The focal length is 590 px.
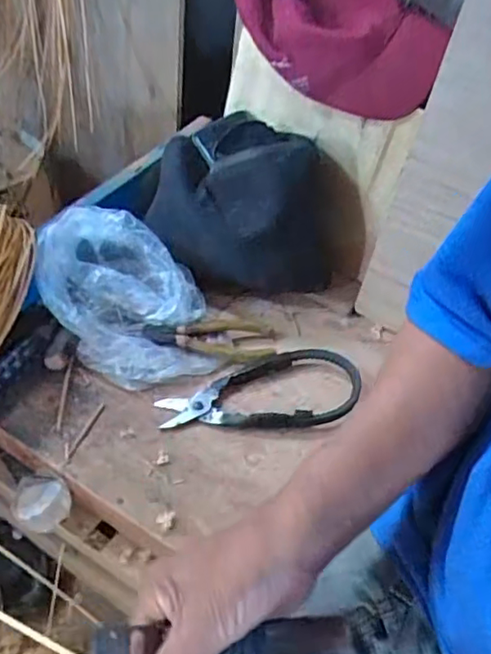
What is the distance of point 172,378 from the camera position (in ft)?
2.15

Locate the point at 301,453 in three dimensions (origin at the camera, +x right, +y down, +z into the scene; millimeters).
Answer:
(58, 133, 606)

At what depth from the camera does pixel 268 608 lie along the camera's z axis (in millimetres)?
293

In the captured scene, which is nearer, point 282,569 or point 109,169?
point 282,569

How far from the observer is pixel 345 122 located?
701 mm

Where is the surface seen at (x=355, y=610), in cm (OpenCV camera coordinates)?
(7.3, 18.8, 37.0)

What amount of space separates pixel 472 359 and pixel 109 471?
14.88 inches

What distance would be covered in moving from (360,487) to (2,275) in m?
0.41

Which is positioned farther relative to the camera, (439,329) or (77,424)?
(77,424)

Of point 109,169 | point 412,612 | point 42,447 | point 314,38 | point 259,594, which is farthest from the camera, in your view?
point 109,169

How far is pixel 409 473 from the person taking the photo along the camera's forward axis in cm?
35.2

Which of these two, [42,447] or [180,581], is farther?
[42,447]

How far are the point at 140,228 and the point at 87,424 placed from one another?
0.22m

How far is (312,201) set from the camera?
2.299ft

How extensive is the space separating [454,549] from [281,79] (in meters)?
0.56

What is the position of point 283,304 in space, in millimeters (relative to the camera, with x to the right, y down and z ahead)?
(49, -28, 751)

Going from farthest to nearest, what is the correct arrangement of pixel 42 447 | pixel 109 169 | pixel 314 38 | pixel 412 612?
pixel 109 169, pixel 314 38, pixel 42 447, pixel 412 612

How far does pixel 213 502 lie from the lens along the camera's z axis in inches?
22.10

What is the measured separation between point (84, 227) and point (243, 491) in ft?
1.10

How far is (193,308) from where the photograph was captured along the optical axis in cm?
68.7

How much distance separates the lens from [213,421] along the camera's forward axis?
62.1 centimetres

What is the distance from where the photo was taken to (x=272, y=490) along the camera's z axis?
1.907ft

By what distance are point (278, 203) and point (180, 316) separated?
168 millimetres
